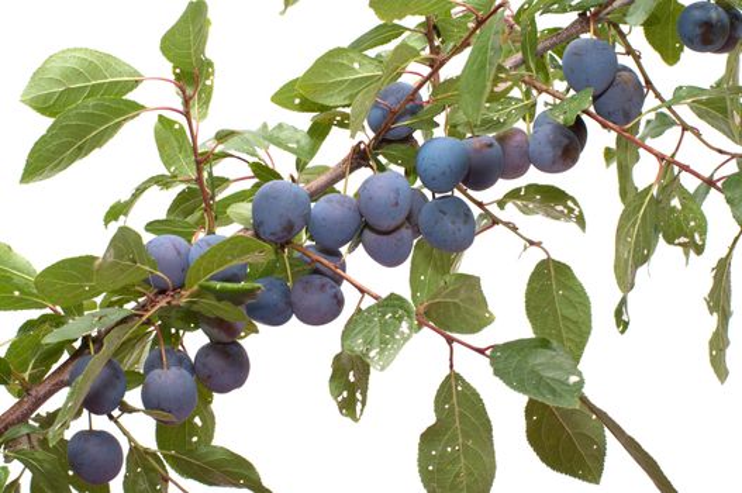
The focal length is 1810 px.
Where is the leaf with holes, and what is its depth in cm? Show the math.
Pixel: (78, 80)
Edges: (23, 92), (134, 68)
Apparent size = sqrt((134 - 23)^2 + (92 - 68)^2) = 114 px
Physical size: about 4.7 cm
Distance = focal length * physical size / apparent size = 1810 * 4.7 / 114 = 74.6 cm
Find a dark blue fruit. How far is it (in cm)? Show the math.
Pixel: (280, 211)
Edges: (263, 238), (296, 185)
Apparent size = sqrt((296 - 263)^2 + (238 - 185)^2) = 62 px
Physical size: about 2.5 cm
Distance = focal length * physical size / apparent size = 1810 * 2.5 / 62 = 73.0 cm
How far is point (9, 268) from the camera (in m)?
0.758
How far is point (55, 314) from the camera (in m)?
0.756
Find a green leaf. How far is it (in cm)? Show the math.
Pixel: (721, 313)
Edges: (720, 381), (738, 234)
Apparent size = sqrt((738 - 720)^2 + (381 - 234)^2) = 148 px
Physical size: about 6.9 cm
Distance = focal length * physical size / apparent size = 1810 * 6.9 / 148 = 84.4 cm
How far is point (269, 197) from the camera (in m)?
0.721
